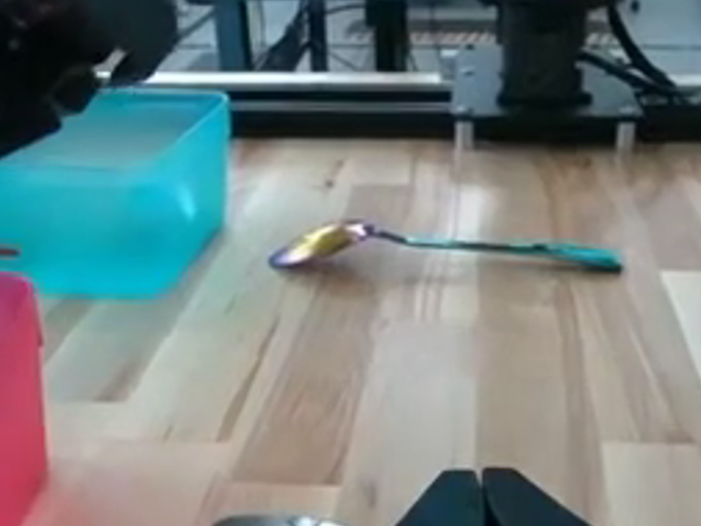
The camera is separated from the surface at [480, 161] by 58.4 cm.
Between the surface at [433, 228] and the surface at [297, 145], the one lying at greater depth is the surface at [297, 145].
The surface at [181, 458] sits 31.4 cm from the camera.
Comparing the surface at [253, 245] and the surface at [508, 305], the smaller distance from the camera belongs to the surface at [508, 305].
